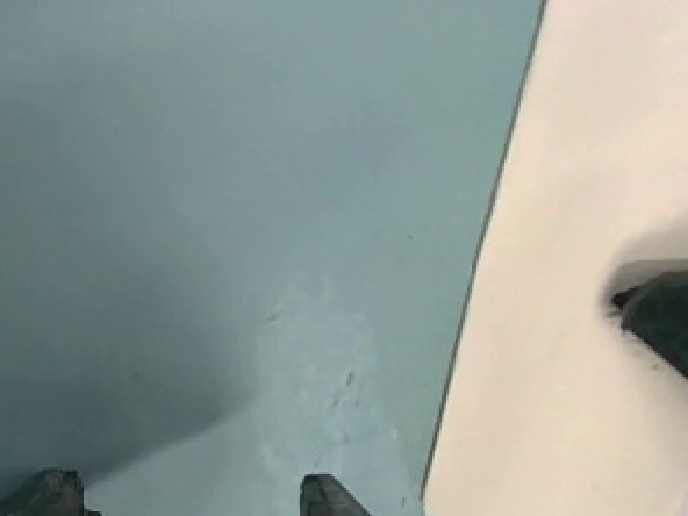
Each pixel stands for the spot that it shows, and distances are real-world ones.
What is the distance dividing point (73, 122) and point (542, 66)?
0.310 feet

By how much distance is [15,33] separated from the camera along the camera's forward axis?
0.12 m

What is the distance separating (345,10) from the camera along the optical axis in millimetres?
156

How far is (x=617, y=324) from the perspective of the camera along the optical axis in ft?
0.70

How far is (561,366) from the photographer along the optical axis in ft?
0.70

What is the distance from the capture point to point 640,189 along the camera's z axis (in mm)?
202

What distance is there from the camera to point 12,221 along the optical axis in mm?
126

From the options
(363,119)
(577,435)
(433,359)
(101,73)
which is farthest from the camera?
(577,435)

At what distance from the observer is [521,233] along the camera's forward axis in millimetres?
200

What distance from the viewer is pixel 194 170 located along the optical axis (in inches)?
5.64

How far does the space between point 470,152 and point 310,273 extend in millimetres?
40

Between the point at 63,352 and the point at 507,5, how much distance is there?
0.10 metres

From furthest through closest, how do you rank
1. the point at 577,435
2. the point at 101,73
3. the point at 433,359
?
the point at 577,435
the point at 433,359
the point at 101,73

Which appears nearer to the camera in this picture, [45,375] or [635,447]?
[45,375]

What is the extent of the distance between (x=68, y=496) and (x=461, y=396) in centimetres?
10.1

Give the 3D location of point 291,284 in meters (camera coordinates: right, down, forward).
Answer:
(-0.009, 0.005, 0.165)

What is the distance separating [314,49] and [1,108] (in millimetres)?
50

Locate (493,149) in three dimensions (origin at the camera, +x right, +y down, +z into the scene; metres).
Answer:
(0.026, -0.019, 0.190)

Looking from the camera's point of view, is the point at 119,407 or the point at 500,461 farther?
the point at 500,461

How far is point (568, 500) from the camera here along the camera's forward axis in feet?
0.73

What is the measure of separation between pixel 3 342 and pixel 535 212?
0.355 ft

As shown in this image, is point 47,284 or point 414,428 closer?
point 47,284

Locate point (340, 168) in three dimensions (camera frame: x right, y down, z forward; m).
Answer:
(-0.001, -0.014, 0.165)
